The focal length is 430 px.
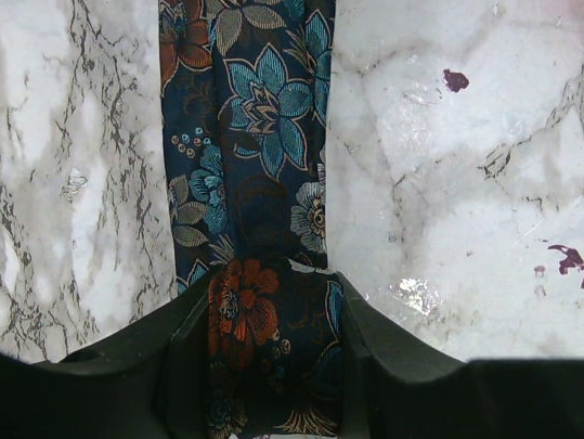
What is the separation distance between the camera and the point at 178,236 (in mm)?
149

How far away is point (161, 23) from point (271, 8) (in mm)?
41

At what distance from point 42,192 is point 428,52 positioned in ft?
0.481

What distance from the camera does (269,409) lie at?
0.105m

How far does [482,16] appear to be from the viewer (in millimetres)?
152

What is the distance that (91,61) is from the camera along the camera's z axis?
15.0 cm

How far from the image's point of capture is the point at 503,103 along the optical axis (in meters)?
0.153

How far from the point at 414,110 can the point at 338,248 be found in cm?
5.7

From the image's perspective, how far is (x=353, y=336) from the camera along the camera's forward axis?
88 mm

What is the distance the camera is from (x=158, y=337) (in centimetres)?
8.5

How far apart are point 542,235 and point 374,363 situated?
0.118 meters

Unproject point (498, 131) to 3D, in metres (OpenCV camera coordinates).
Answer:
(0.075, -0.032, 0.153)

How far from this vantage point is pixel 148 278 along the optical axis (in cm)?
15.3

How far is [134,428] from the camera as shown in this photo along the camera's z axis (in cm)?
6.1

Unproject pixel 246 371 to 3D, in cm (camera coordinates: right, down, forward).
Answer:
(-1.1, 3.7, 10.4)

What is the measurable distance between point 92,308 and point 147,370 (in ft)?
0.329

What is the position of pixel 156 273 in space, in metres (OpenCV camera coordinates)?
(-0.049, 0.020, 0.153)

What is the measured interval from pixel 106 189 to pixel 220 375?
8.3cm
